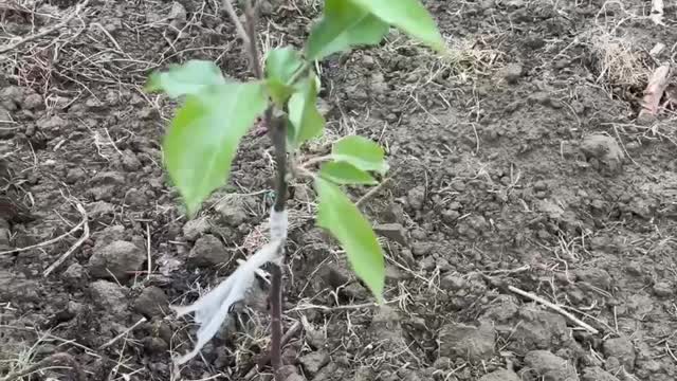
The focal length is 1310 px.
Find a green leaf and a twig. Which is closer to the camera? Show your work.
Green leaf: at (209, 138), depth ≈ 70.0 cm
Twig: at (553, 308), depth ≈ 106.2 cm
Comparison: 70.0 < 106.2
Closer: green leaf
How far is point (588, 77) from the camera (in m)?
1.253
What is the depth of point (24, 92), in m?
1.159
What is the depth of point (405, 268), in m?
1.066
